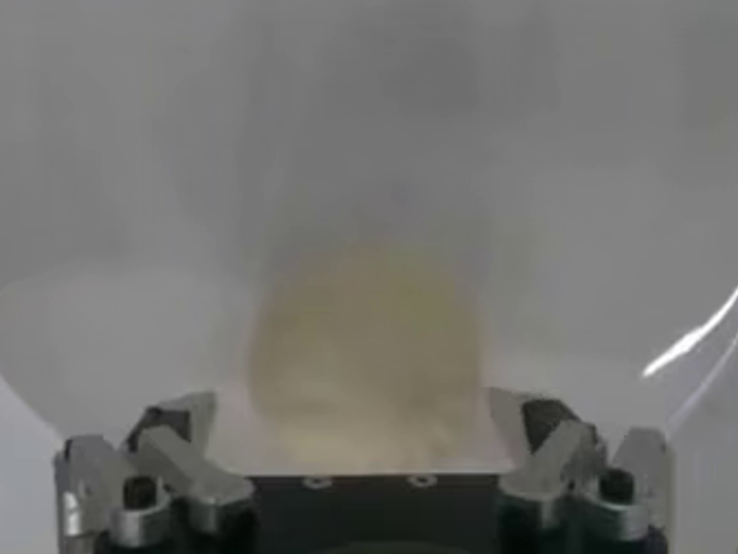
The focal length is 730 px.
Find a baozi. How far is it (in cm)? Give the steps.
Pixel: (363, 350)
Endpoints: (248, 363), (479, 356)
Size in the image = sqrt((479 - 248)^2 + (363 - 356)^2) = 231 px
Real size ≈ 8.4 cm
Depth = focal length * real size / size in the image = 730 * 8.4 / 231 = 26.5 cm
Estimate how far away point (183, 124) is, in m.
0.245
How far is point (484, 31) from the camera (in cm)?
25.8
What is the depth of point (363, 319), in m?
0.260
